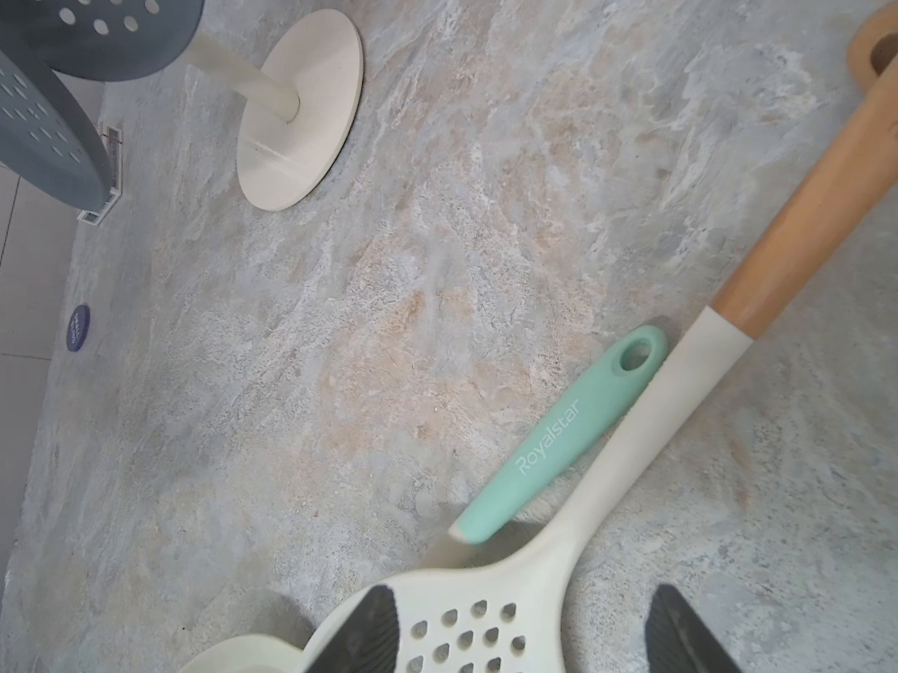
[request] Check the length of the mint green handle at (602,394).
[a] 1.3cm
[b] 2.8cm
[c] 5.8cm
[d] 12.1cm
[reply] d
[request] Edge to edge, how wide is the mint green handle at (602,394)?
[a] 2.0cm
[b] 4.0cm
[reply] a
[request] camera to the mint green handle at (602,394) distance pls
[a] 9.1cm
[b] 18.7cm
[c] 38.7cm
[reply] b
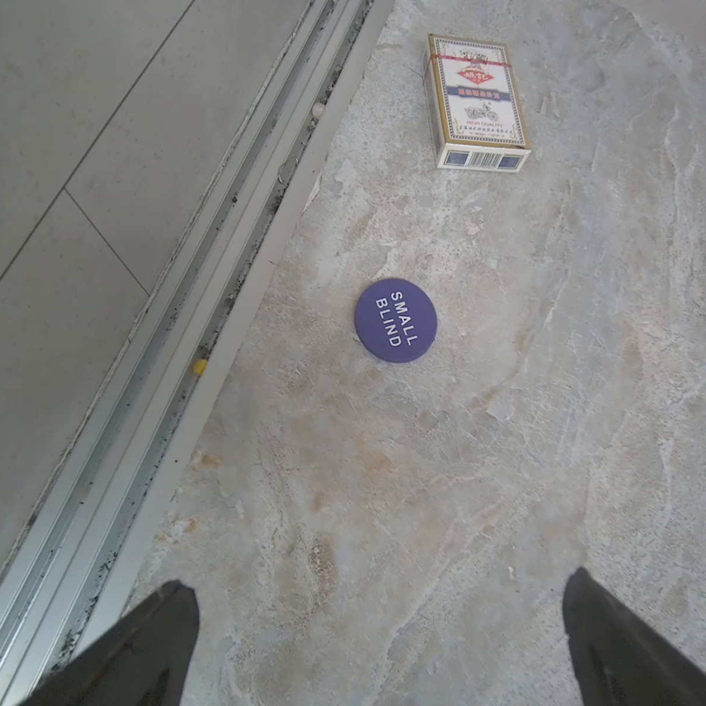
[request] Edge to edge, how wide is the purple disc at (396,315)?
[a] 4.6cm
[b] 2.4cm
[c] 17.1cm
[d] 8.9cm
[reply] a
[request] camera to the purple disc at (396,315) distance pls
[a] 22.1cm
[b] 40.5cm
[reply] a
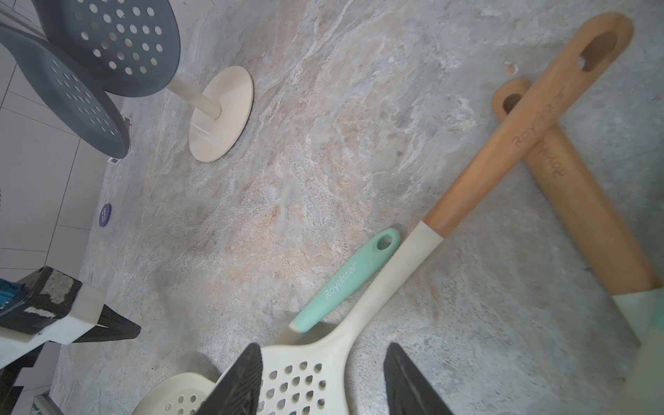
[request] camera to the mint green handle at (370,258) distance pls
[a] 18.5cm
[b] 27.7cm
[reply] a
